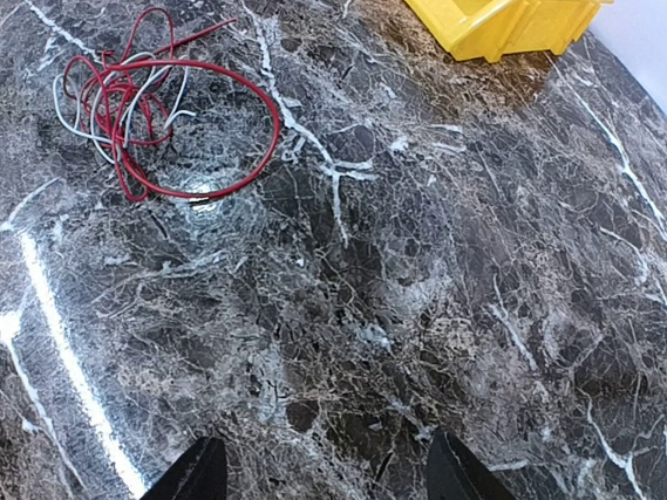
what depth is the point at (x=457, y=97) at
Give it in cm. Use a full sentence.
From the lens, the point at (x=457, y=97) is about 26.9 cm away.
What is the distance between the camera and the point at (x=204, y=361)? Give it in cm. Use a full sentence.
The range from the camera to the point at (x=204, y=361) is 18.8 cm.
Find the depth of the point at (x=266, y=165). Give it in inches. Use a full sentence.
Along the camera's viewing axis, the point at (x=266, y=165) is 9.1 in out.
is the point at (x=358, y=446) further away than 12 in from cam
no
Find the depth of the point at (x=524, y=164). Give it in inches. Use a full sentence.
From the viewpoint of this photo, the point at (x=524, y=164) is 10.1 in away.
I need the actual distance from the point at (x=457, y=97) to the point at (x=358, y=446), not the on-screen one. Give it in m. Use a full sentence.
The actual distance between the point at (x=457, y=97) and the point at (x=358, y=446) is close to 0.238 m.
